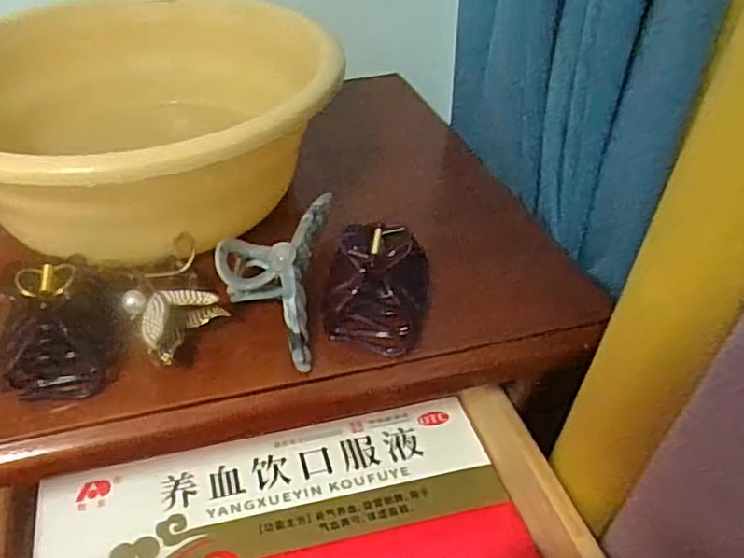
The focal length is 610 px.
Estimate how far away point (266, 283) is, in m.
0.365
